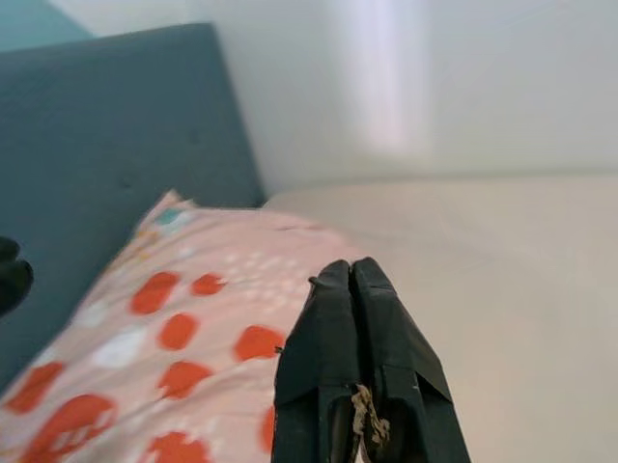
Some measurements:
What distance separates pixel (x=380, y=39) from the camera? Roughly 83.4 centimetres from the viewpoint.
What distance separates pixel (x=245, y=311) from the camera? Roughly 47.9 centimetres from the viewpoint.
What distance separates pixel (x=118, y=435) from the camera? Roughly 35.7 centimetres from the viewpoint.
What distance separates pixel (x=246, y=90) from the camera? Roughly 96.4 centimetres from the viewpoint.
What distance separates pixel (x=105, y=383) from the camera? Roughly 39.9 centimetres from the viewpoint.
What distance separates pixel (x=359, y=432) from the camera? Roughly 6.3 centimetres from the viewpoint.
